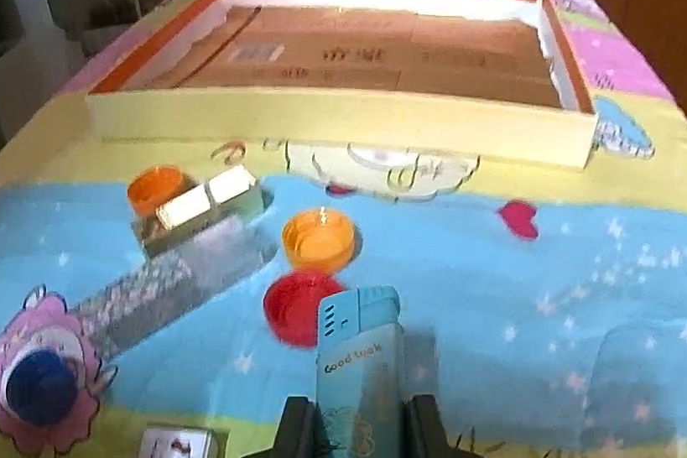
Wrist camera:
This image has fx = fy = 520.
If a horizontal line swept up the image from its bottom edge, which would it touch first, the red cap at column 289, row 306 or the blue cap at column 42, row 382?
the blue cap
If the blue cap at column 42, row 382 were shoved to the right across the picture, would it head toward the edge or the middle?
the middle
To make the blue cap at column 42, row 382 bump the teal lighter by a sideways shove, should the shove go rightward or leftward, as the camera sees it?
rightward
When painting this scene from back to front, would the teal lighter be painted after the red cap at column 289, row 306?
yes
